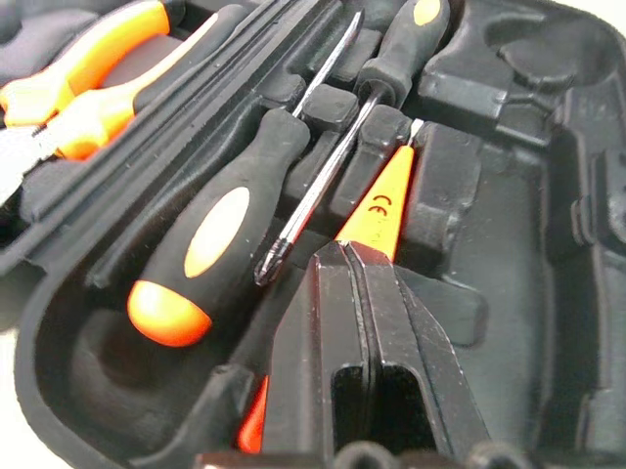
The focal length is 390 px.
Measured from the camera, the closer of point <288, 132> and point <436, 333> is point <436, 333>.
In the real scene, point <455, 261> and point <244, 352> are separated by 7.2cm, point to point.
The depth of point <534, 82> is 16.5cm.
distance from point <288, 132> to point <534, 82> is roughly 11.5cm
